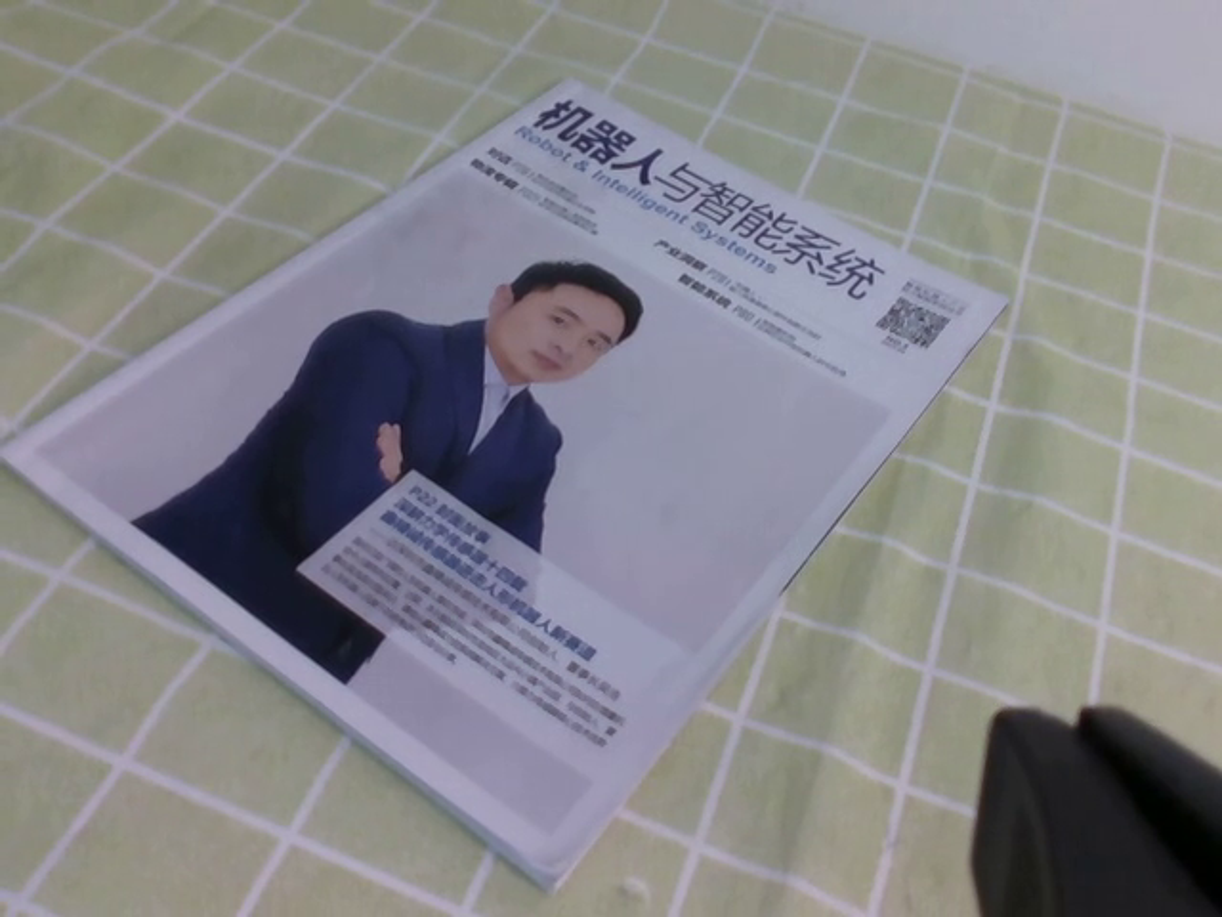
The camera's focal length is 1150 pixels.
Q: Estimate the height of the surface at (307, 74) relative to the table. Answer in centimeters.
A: Around 0.0 cm.
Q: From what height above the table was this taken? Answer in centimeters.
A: Around 29.7 cm.
